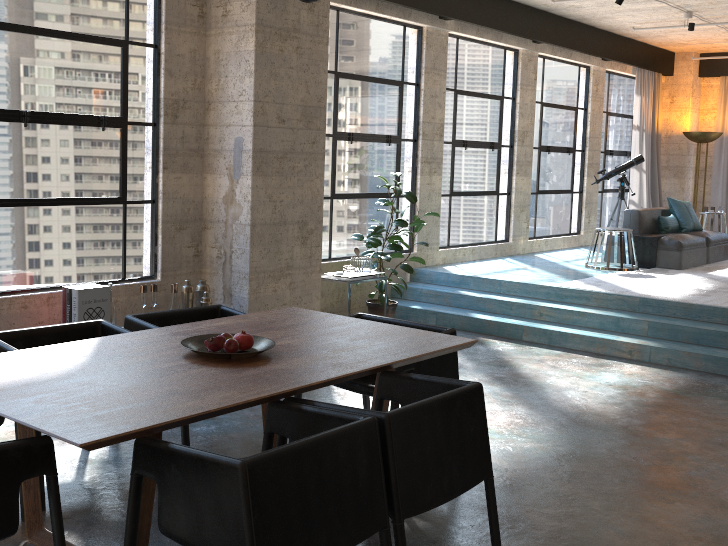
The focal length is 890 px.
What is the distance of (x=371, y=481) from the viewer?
318 centimetres

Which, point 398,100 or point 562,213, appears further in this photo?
point 562,213

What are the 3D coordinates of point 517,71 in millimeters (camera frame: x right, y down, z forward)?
(2006, -2641, 11646)

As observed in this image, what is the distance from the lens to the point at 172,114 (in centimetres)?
710

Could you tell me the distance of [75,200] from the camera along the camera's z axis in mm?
6535

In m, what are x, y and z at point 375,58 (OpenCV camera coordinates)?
(0.12, -2.26, 9.27)

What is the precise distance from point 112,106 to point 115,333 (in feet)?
8.65

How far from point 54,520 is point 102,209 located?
13.4 feet

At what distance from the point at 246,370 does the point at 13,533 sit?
1166mm

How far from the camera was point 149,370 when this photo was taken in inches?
145

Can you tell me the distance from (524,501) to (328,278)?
156 inches

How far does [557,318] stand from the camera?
8.64 meters

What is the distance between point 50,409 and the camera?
306 centimetres

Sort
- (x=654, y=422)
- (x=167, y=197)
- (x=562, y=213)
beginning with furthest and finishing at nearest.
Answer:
(x=562, y=213), (x=167, y=197), (x=654, y=422)

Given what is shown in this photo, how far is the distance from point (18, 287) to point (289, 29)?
3001 millimetres

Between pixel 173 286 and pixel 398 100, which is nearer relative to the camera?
pixel 173 286

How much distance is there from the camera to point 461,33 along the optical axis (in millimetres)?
10296

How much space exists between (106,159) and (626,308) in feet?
16.4

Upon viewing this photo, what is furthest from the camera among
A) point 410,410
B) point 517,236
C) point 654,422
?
point 517,236

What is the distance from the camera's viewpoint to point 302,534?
9.45 feet

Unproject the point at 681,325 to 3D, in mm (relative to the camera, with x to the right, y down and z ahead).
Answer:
(2766, 453, 7942)

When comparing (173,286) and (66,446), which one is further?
(173,286)

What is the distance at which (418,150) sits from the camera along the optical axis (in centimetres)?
1001
